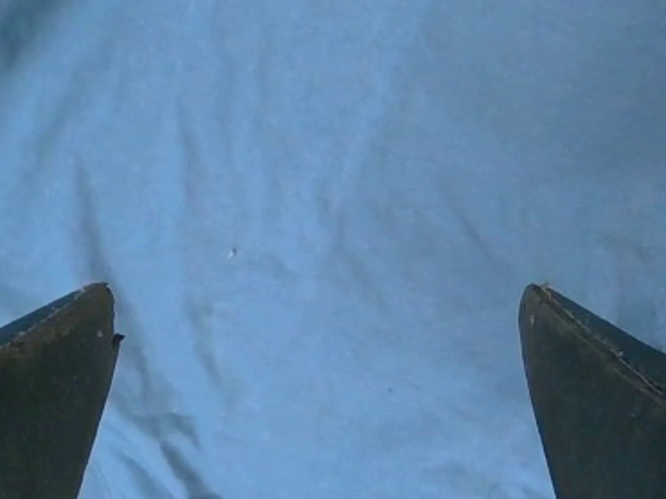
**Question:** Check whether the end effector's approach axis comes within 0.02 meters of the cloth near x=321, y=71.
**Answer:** no

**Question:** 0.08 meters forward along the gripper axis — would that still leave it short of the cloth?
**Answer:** yes

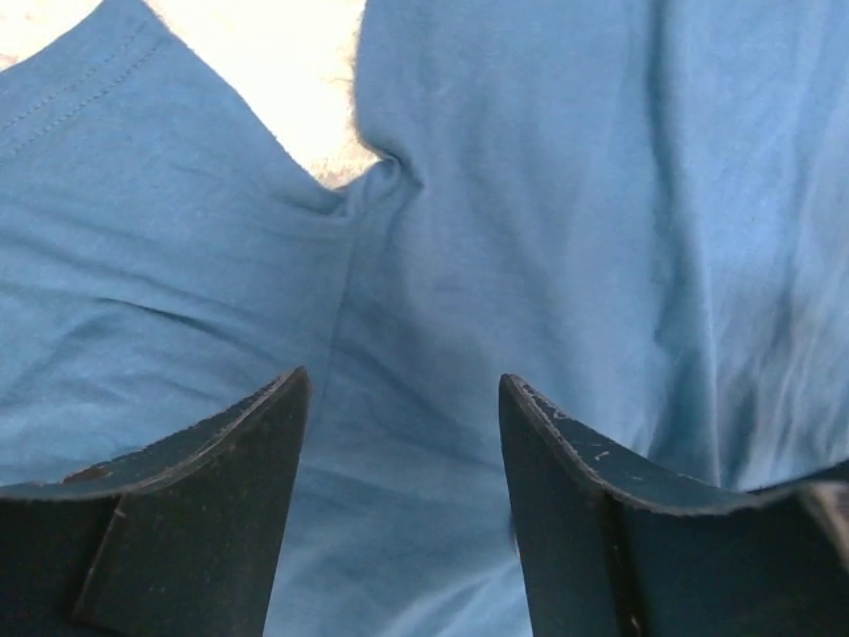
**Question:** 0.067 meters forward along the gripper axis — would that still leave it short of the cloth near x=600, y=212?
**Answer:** yes

